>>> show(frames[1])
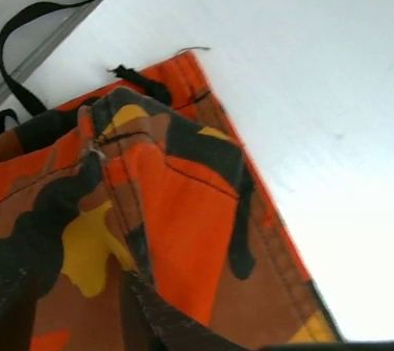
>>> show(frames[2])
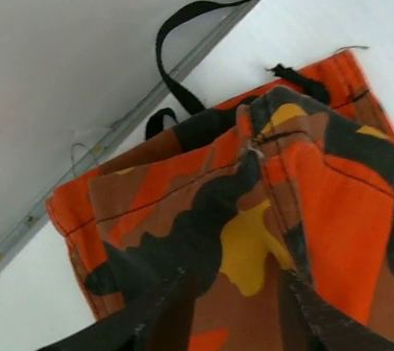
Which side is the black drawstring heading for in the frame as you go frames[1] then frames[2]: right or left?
right
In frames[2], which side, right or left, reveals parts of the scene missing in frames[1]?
left
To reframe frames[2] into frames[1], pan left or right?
right
